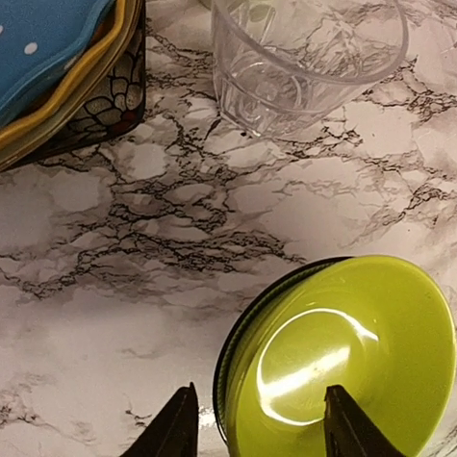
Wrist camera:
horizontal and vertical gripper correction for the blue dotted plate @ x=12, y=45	Left 11.8cm, up 12.4cm
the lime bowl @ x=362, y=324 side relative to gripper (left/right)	Right
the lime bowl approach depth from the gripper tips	5.5cm
